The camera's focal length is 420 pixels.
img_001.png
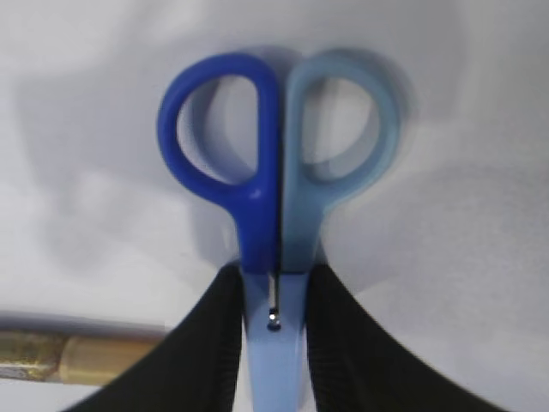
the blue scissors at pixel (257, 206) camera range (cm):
10
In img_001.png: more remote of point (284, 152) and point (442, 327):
point (442, 327)
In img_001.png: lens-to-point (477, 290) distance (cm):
12
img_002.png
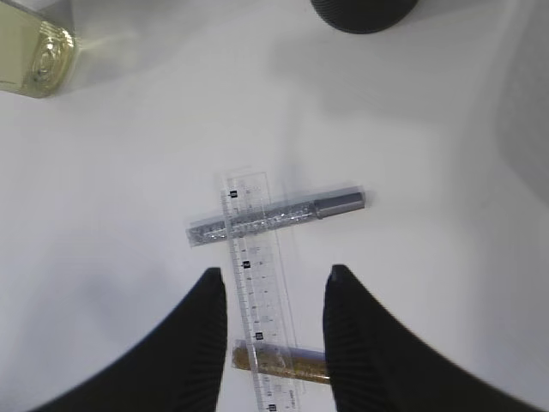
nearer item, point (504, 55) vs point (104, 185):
point (504, 55)
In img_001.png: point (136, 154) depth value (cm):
10
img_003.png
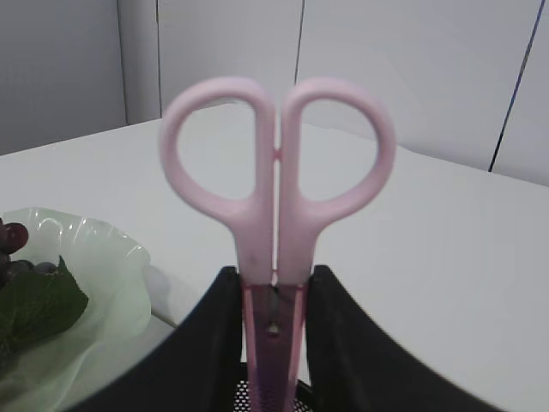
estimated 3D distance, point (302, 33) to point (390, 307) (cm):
63
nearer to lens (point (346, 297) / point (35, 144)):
point (346, 297)
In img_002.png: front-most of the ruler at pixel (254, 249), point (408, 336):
point (408, 336)
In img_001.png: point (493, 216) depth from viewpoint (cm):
10
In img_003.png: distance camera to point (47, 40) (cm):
96
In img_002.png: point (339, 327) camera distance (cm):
10
